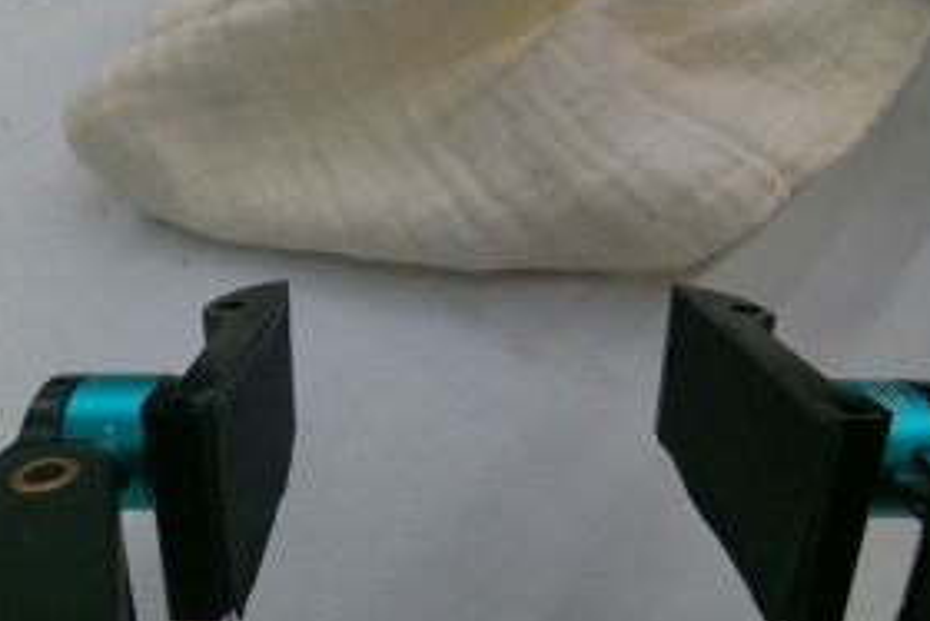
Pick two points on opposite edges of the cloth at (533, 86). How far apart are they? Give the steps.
Real span: about 22.0 cm
Endpoints: (88, 86), (898, 86)
Span in the image = 898 - 88 = 810 px
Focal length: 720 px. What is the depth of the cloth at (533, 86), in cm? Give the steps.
Distance = focal length * real span / span in the image = 720 * 22.0 / 810 = 19.6 cm
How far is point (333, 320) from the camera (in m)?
0.17
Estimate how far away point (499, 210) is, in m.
0.17
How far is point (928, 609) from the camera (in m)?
0.07
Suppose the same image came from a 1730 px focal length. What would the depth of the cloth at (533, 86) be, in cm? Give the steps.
Distance = focal length * real span / span in the image = 1730 * 22.0 / 810 = 47.0 cm
